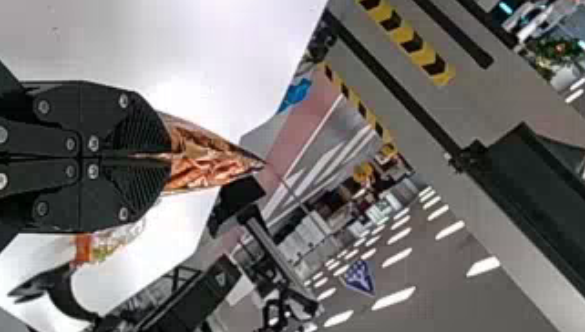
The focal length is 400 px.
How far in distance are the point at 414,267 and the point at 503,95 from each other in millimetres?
4952

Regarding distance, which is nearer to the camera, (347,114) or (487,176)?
(487,176)

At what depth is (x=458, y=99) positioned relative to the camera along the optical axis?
92.59 inches

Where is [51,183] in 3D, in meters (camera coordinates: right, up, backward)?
(-0.098, -0.007, -0.160)

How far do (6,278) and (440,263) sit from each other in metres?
6.151

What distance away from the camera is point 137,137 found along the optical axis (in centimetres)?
20.9

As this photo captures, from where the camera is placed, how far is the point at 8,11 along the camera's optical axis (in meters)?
0.296

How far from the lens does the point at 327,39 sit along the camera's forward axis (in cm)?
260.0

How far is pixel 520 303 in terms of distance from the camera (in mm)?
3618

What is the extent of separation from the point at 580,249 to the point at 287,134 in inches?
113.49

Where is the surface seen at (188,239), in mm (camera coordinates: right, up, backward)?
(-291, -207, -1114)

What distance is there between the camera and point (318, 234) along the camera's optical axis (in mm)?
9261

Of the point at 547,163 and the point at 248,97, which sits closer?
the point at 248,97

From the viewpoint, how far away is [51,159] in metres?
0.160

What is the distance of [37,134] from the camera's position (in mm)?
153

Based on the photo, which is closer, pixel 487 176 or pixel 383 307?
pixel 487 176

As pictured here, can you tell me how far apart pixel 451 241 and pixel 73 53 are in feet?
22.655
